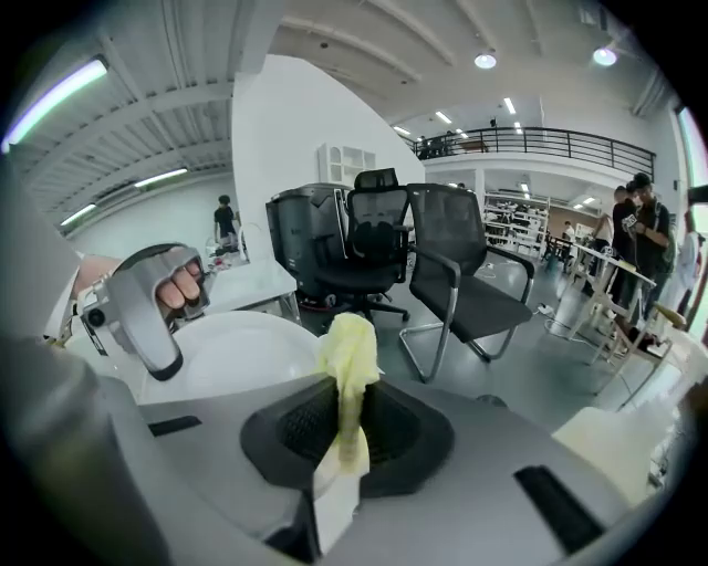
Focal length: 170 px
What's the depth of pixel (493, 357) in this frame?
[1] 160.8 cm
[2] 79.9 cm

2

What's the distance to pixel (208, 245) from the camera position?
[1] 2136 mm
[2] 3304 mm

2

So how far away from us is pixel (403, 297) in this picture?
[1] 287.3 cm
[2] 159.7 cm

2

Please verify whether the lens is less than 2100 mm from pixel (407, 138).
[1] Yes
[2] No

2

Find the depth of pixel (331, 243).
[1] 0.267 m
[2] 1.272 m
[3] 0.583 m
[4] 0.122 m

2

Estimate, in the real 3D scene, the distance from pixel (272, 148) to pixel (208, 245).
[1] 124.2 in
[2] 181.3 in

1

